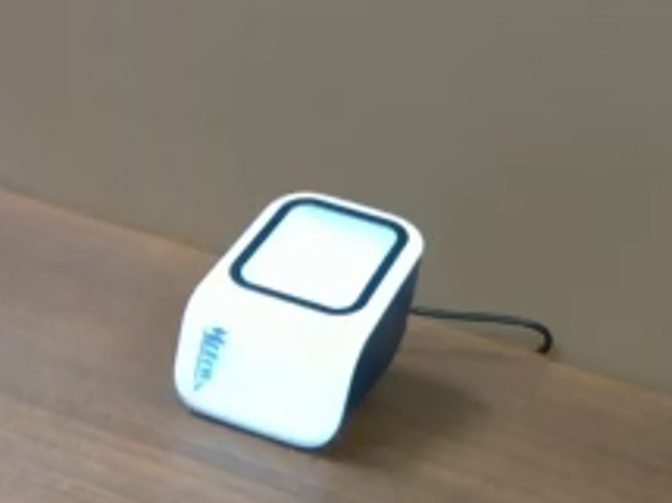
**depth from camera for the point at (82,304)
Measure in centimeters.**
60.9 cm

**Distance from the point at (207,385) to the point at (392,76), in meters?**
0.232 m

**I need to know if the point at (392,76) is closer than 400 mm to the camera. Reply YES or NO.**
NO

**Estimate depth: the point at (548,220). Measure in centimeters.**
60.9 cm

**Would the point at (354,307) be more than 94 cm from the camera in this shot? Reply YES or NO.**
NO

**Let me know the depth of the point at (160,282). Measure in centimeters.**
65.3 cm

